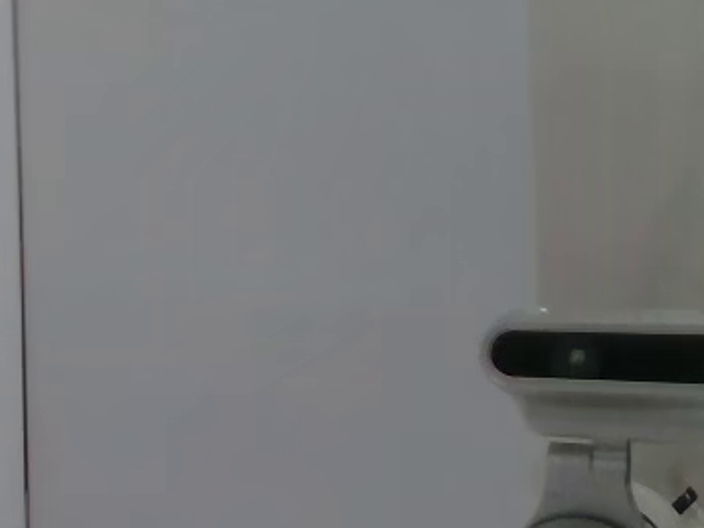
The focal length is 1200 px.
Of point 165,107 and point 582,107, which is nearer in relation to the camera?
point 165,107

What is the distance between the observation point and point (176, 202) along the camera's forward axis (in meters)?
0.862

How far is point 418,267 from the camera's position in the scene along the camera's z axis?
83.8cm

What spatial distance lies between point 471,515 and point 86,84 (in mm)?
412

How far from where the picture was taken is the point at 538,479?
822mm

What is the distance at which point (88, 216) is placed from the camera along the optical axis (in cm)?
87.1

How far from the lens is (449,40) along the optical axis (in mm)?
842

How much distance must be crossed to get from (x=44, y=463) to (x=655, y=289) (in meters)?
0.891

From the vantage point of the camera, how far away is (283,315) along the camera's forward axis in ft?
2.786

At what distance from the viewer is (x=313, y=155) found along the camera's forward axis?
33.45 inches

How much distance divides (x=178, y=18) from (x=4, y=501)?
1.209 ft

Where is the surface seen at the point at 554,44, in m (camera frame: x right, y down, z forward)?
(0.247, -0.270, 1.521)

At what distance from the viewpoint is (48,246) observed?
2.868 feet

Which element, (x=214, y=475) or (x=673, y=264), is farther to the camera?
(x=673, y=264)

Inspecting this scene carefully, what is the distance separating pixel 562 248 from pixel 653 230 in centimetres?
11.2

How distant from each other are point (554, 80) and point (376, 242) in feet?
2.445

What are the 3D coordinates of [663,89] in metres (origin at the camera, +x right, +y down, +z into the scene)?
(0.379, -0.213, 1.532)

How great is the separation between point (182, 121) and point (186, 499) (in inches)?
10.73

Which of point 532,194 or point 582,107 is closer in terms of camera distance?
point 532,194

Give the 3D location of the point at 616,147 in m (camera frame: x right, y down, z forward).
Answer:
(0.322, -0.143, 1.525)

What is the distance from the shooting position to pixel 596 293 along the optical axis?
4.980ft
